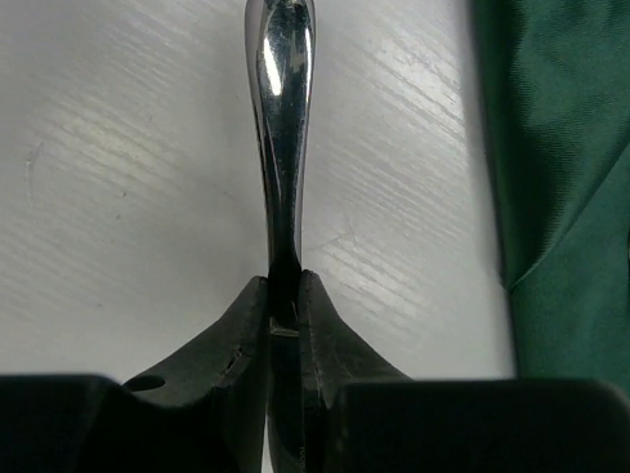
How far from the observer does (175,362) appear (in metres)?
0.084

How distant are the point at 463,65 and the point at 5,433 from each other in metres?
0.159

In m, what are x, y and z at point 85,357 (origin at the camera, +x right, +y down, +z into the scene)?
(-0.084, 0.044, 0.185)

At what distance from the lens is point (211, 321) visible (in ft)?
0.608

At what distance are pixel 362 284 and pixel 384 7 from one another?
0.093 metres

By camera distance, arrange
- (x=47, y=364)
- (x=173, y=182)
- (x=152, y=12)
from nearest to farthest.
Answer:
(x=152, y=12), (x=173, y=182), (x=47, y=364)

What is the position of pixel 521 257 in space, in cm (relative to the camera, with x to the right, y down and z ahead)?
(6.9, 0.7, 17.2)

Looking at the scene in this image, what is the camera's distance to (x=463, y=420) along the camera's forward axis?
33 millimetres

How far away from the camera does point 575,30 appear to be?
138 millimetres

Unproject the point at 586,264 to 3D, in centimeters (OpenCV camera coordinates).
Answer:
(9.2, 1.0, 17.4)

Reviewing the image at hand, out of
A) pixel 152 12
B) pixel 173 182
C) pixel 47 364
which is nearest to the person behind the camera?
pixel 152 12

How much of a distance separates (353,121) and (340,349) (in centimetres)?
9.3

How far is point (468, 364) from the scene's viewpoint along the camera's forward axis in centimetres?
20.6

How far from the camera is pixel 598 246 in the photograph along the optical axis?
0.176m

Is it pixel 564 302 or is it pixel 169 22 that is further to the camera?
pixel 564 302

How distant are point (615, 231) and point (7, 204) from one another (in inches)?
8.07

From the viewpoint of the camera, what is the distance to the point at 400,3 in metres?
0.150

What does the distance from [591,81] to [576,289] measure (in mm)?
71

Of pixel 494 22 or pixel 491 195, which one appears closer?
pixel 494 22

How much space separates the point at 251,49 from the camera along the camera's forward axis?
4.76 inches

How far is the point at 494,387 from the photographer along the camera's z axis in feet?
0.112

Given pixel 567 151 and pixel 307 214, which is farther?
pixel 307 214

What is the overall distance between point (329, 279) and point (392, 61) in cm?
7.7
